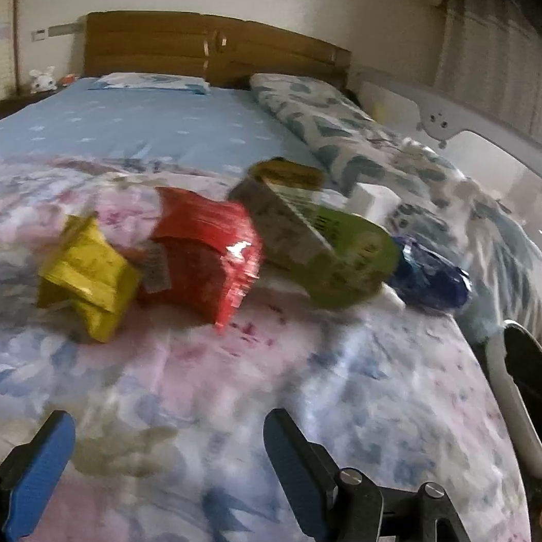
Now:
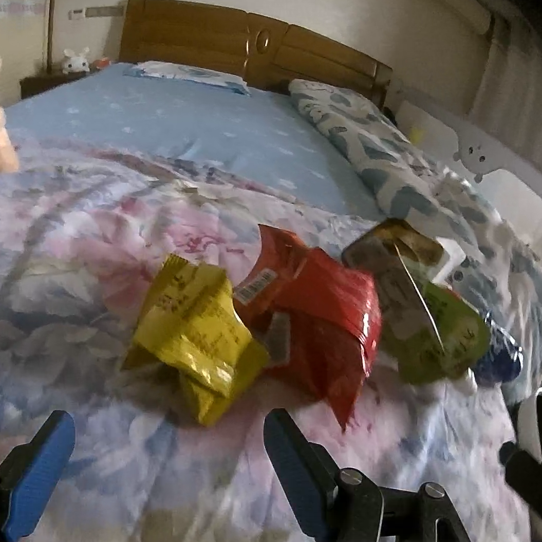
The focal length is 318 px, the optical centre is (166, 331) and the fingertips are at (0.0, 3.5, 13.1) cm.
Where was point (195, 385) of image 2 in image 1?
[82, 303]
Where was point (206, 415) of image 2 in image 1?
[97, 329]
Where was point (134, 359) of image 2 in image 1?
[45, 296]
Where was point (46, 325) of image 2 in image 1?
out of view
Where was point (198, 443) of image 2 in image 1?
[94, 355]
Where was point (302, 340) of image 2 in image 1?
[179, 266]
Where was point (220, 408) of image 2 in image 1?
[109, 324]
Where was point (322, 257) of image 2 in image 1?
[192, 196]
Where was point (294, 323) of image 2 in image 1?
[168, 251]
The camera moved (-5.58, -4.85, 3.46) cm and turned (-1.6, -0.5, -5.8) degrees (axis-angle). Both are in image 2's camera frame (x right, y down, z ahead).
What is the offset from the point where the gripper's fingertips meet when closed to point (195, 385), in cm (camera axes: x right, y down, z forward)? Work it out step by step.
In image 1: (82, 303)
Lens distortion: small
Without the rotation = (82, 303) rotated by (1.6, 0.5, 5.8) degrees = (88, 286)
Parallax in x = 88 − 195 = -107 px
Pixels from centre = 88 − 166 = -78 px
Depth = (focal length × move right − pixels from centre × move ahead) ÷ parallax = (318 × (-5.58) − (-78) × 3.46) ÷ (-107) = (-1774.44 − (-269.88)) ÷ (-107) = -1504.56 ÷ (-107) = 14.1 cm
Right of the camera = (x − centre x) × depth ÷ focal length = (195 − 166) × 14.1 ÷ 318 = 1.3 cm
Down from the camera = (y − centre y) × depth ÷ focal length = (385 − 331) × 14.1 ÷ 318 = 2.4 cm
Offset = (right, down, depth) − fingertips = (1.3, 2.4, 14.1) − (0.0, 3.5, 13.1) = (1.3, -1.1, 1.0) cm
Between the fingers? maybe
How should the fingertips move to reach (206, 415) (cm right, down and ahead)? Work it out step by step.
In image 1: (97, 329)
Lens distortion: small
Without the rotation = (97, 329) rotated by (1.6, 0.5, 5.8) degrees = (101, 313)
Parallax in x = 101 − 206 = -105 px
Pixels from centre = 101 − 166 = -65 px
Depth = (focal length × move right − pixels from centre × move ahead) ÷ parallax = (318 × (-5.58) − (-65) × 3.46) ÷ (-105) = (-1774.44 − (-224.9)) ÷ (-105) = -1549.54 ÷ (-105) = 14.8 cm
Right of the camera = (x − centre x) × depth ÷ focal length = (206 − 166) × 14.8 ÷ 318 = 1.9 cm
Down from the camera = (y − centre y) × depth ÷ focal length = (415 − 331) × 14.8 ÷ 318 = 3.9 cm
Offset = (right, down, depth) − fingertips = (1.9, 3.9, 14.8) − (0.0, 3.5, 13.1) = (1.9, 0.4, 1.7) cm
Between the fingers? maybe
